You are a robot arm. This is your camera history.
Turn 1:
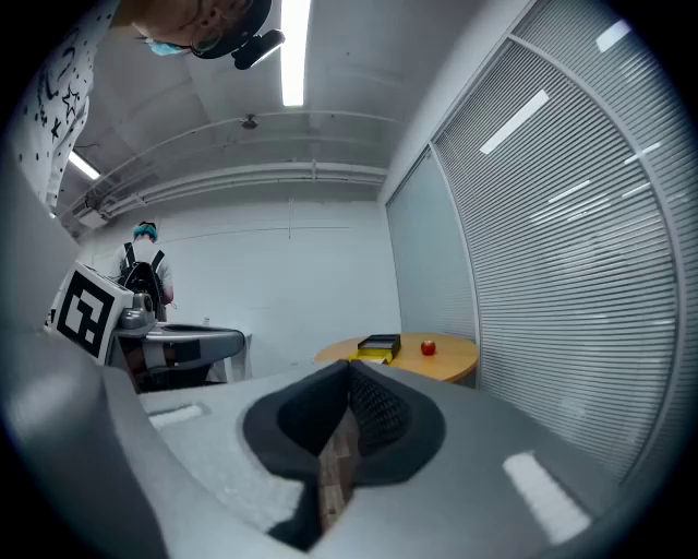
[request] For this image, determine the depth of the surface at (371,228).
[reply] 2.40 meters.
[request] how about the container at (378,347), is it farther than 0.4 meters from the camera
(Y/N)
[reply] Y.
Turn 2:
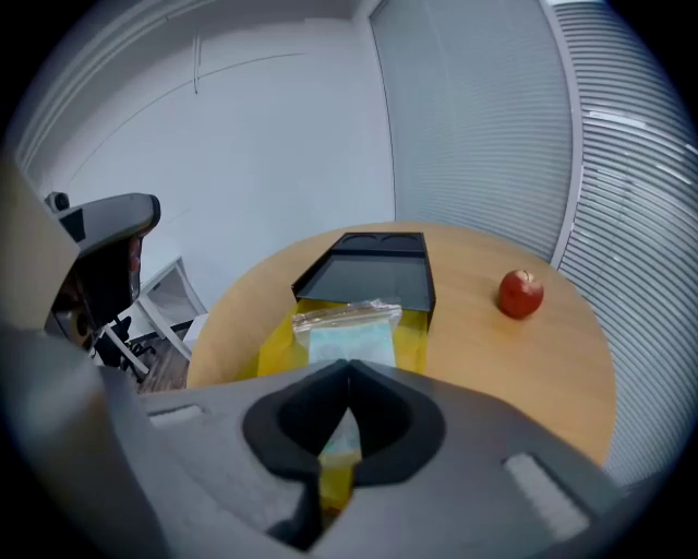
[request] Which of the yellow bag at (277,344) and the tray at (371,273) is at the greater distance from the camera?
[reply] The tray.
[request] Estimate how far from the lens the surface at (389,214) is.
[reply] 1.31 meters.
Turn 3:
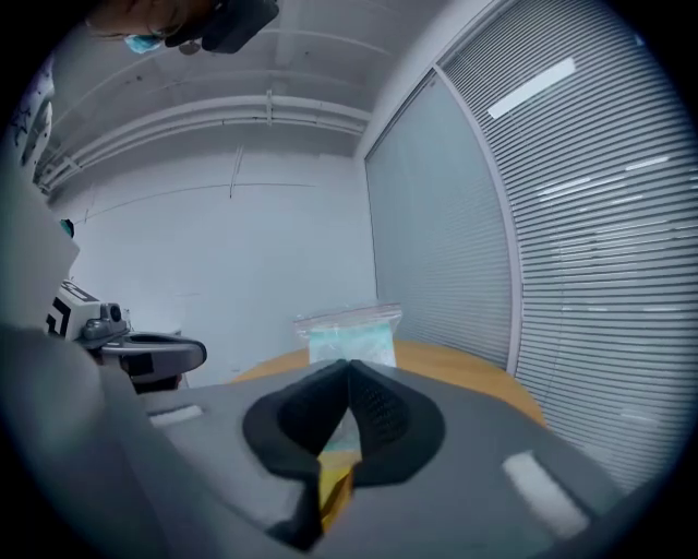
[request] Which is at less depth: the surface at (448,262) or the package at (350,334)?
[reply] The package at (350,334).
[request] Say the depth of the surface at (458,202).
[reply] 0.68 meters.
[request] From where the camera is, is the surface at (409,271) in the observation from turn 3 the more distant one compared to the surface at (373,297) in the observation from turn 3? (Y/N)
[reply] N.
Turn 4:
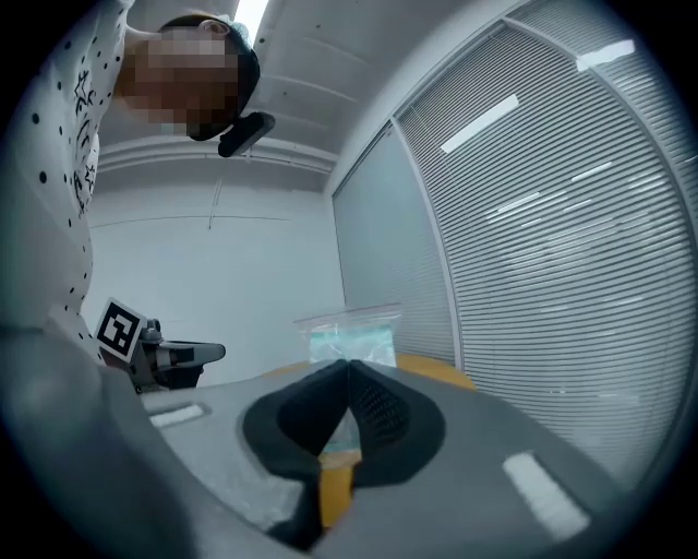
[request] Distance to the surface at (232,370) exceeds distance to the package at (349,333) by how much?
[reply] 1.12 meters.
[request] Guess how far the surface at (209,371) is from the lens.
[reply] 1.14 meters.
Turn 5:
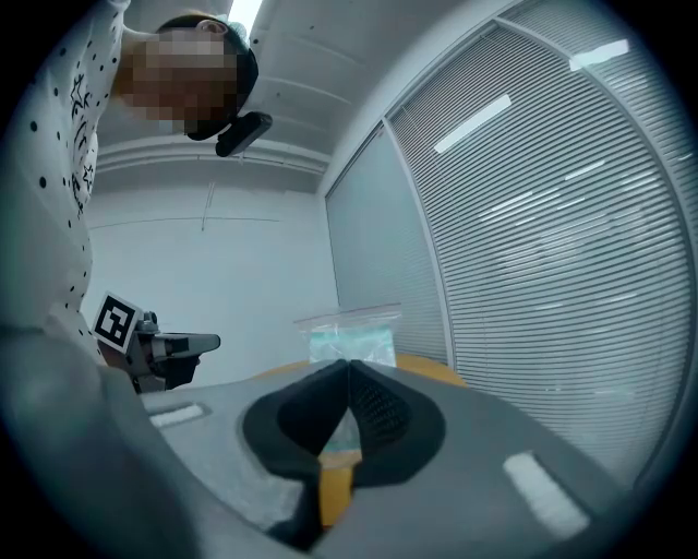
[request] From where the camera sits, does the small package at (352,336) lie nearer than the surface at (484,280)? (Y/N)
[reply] Y.
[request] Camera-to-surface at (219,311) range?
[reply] 1.30 meters.
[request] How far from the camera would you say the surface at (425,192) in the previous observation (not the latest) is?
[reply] 0.80 meters.
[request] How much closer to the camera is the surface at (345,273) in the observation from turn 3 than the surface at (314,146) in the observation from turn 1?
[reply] 0.44 meters.
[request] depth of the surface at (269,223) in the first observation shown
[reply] 2.17 meters.
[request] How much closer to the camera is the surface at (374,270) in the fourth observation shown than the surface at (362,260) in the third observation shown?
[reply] 0.36 meters.
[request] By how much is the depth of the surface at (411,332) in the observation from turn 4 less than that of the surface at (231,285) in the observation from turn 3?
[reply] 0.38 meters.
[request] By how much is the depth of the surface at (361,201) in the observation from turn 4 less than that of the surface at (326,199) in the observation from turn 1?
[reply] 1.03 meters.
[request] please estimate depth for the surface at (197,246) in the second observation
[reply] 1.03 meters.
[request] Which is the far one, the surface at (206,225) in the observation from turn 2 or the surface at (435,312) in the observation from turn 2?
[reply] The surface at (206,225) in the observation from turn 2.
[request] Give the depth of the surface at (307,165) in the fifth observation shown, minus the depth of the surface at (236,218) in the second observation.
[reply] 0.67 meters.
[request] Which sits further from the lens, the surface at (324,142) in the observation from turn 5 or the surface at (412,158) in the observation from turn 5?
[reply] The surface at (324,142) in the observation from turn 5.
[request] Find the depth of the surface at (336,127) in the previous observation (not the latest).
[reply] 1.70 meters.
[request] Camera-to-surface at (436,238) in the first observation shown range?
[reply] 1.31 meters.
